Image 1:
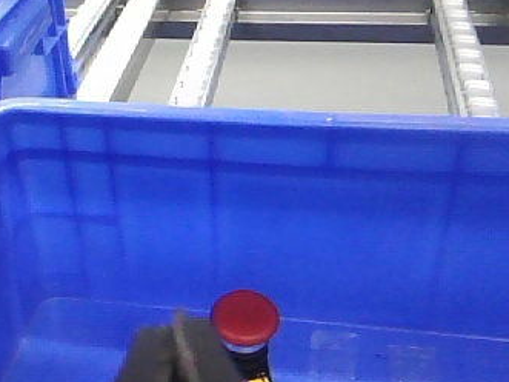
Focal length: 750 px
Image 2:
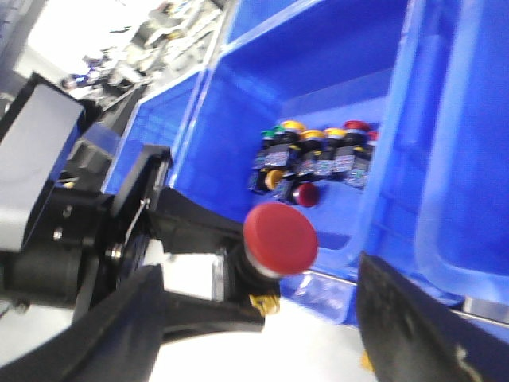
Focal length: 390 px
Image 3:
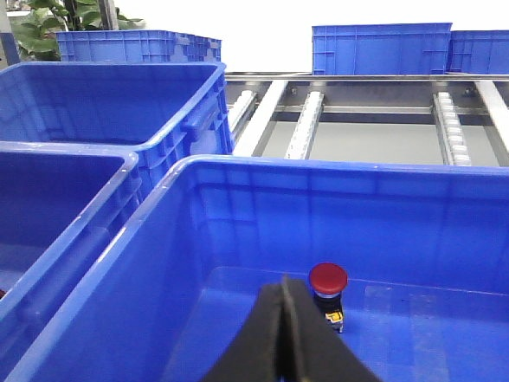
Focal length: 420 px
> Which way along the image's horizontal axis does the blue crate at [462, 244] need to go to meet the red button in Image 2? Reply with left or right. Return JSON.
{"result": "left"}
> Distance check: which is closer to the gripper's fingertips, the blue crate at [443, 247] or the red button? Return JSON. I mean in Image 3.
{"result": "red button"}
